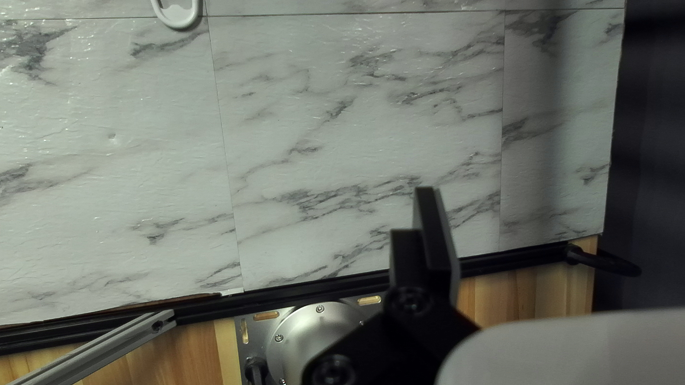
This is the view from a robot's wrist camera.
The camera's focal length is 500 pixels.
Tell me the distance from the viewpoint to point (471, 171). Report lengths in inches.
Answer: I'd estimate 23.0 in.
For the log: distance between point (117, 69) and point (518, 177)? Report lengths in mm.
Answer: About 448 mm, straight-line.
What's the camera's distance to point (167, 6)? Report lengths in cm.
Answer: Looks like 46.8 cm.
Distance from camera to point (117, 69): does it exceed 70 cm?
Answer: no
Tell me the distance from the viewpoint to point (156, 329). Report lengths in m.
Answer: It's roughly 0.511 m from the lens.
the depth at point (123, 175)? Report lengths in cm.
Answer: 49.4 cm or so.
